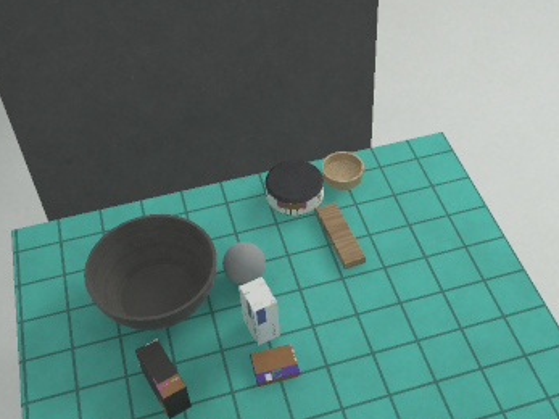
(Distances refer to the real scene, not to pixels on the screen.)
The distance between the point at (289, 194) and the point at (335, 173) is 4.0in.
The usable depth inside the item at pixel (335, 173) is 0.6in.
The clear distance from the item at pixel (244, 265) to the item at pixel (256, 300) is 1.4in.
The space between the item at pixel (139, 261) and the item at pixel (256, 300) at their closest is 1.4in.
